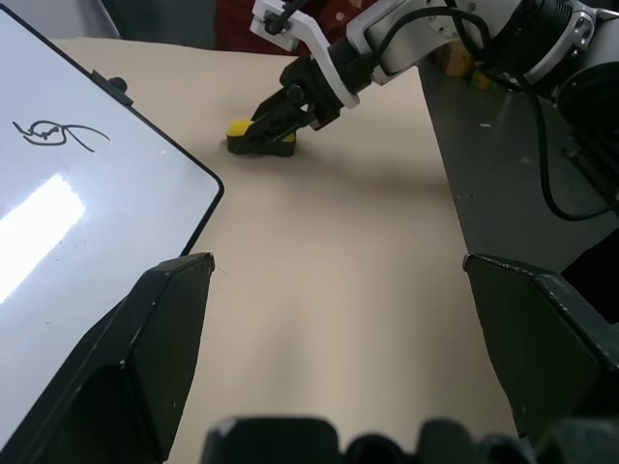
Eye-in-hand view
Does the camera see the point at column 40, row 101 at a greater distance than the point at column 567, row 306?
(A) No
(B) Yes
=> B
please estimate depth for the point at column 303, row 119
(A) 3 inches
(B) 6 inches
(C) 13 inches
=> C
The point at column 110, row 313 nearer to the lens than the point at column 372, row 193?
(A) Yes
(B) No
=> A
